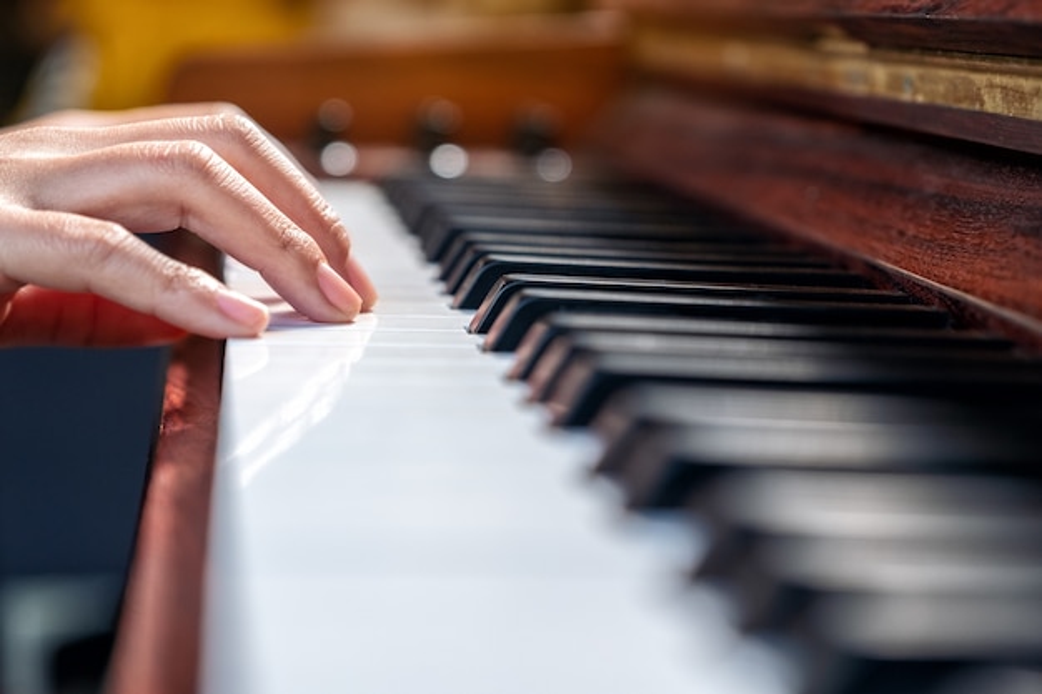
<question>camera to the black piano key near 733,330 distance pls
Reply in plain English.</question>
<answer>413 millimeters from the camera.</answer>
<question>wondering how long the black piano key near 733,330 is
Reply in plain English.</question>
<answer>close to 93 millimeters</answer>
